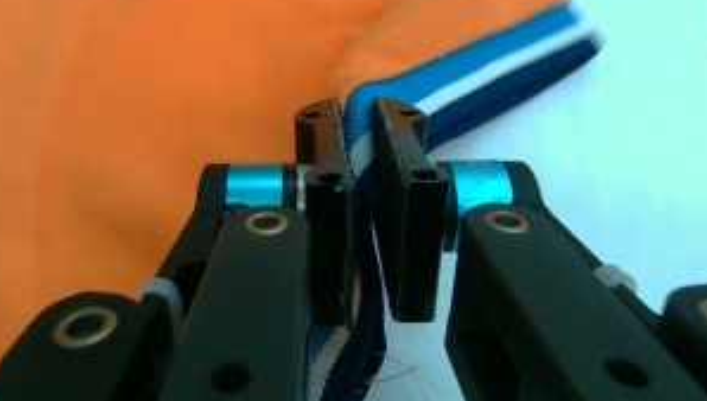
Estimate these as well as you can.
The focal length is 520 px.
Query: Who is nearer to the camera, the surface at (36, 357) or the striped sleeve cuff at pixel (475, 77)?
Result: The surface at (36, 357).
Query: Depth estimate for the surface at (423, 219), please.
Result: 8.3 centimetres.
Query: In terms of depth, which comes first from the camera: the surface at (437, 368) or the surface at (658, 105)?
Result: The surface at (437, 368).
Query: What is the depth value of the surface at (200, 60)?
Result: 13.5 centimetres.
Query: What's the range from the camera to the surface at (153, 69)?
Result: 13.2 centimetres.
